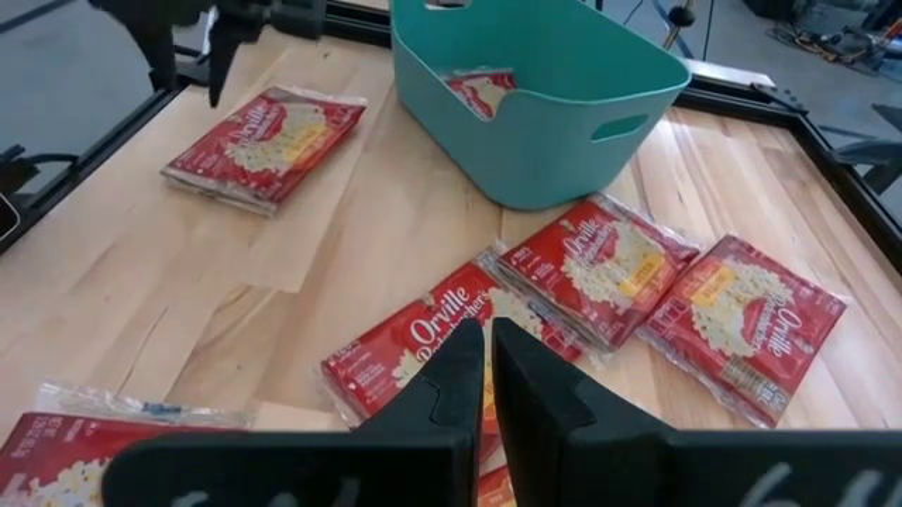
1. Is a right pan the correct fix for the popcorn bag at (x=743, y=318) being off-centre?
yes
2. If a hook dragged the packet at (x=602, y=261) horizontally until it reached the nearer side edge of the picture, would it move right or left?
right
3. Which way should the packet at (x=602, y=261) slide to get closer to the centre of the photo, right or left?
left
4. Would a person facing the camera need to reach to their left to get the popcorn bag at (x=743, y=318)?
yes
